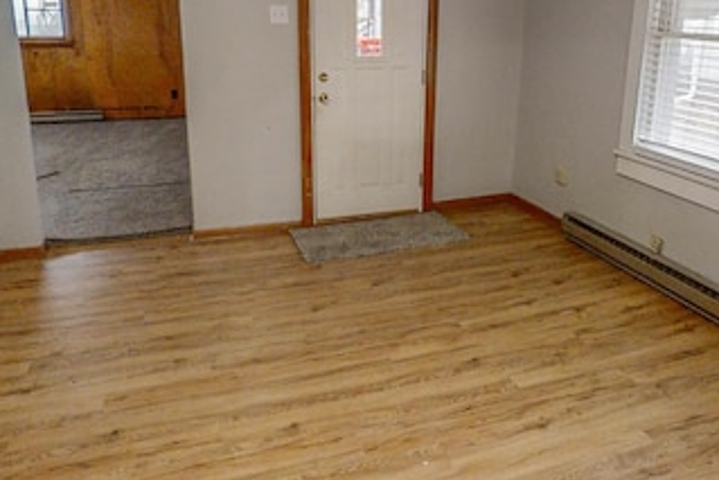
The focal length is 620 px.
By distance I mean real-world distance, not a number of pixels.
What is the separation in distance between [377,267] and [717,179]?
1.91 meters

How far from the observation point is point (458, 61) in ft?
14.4

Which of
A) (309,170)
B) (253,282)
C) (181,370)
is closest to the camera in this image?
(181,370)

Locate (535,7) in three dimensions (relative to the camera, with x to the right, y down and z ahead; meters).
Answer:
(1.29, -1.70, 4.28)

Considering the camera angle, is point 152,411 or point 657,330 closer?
point 152,411

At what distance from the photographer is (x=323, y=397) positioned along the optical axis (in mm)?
2641

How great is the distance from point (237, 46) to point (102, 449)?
247 cm

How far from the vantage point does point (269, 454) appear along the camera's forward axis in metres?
2.34

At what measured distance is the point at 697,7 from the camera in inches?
120

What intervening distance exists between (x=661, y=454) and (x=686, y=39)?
209 cm

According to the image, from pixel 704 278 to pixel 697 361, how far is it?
55 centimetres

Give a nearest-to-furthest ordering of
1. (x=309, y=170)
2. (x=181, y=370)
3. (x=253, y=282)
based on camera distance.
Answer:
(x=181, y=370) < (x=253, y=282) < (x=309, y=170)

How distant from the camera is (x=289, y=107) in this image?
4.11 metres

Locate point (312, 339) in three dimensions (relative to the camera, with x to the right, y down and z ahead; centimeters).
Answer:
(-22, 45, 307)

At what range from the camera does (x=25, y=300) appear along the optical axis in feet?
11.3

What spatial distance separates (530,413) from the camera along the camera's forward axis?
99.2 inches

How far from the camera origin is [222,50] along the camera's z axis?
12.6 feet

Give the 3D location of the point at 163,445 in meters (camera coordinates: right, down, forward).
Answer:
(-0.70, 0.72, 2.40)

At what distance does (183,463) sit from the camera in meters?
2.31

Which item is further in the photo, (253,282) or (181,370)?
(253,282)

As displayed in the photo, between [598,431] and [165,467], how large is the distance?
1.57 metres

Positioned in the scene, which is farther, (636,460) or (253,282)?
(253,282)

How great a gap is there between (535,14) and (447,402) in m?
2.99
